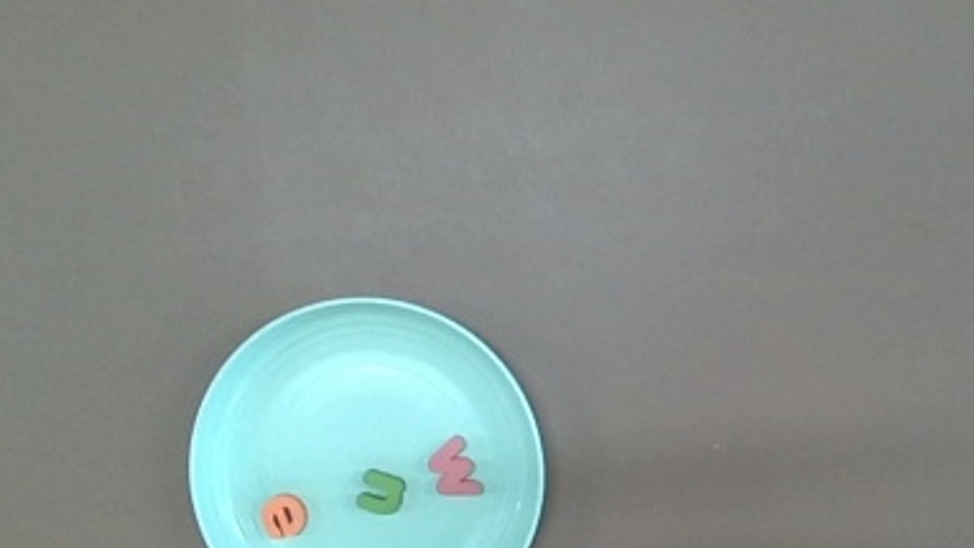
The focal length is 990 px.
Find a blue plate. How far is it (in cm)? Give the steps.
Location: (368, 470)
Edges: (189, 472), (544, 472)
Span in the image = 544 − 189 = 355 px
Real span ≈ 19.8 cm
Distance from the camera = focal length × real span / span in the image = 990 × 19.8 / 355 = 55.2 cm
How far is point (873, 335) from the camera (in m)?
0.558
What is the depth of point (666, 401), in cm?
56.6
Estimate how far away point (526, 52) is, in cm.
54.4
